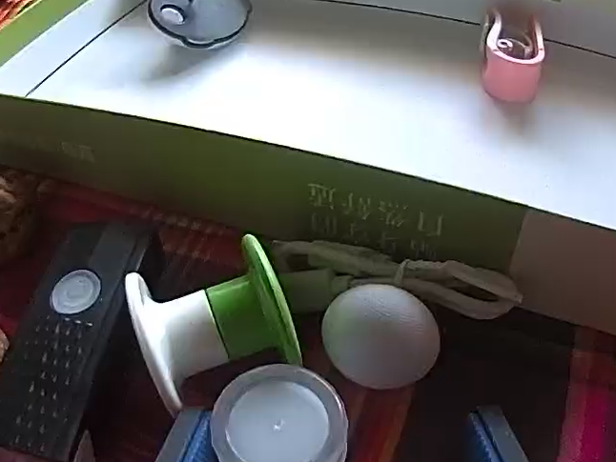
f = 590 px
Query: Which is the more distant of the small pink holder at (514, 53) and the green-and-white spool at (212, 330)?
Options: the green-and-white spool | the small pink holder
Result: the small pink holder
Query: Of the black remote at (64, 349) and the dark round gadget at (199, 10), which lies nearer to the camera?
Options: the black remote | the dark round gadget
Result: the black remote
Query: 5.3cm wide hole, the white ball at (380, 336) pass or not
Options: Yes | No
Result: Yes
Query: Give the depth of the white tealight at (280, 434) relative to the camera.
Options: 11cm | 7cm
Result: 11cm
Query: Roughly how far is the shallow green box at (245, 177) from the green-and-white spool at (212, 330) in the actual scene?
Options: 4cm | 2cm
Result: 4cm
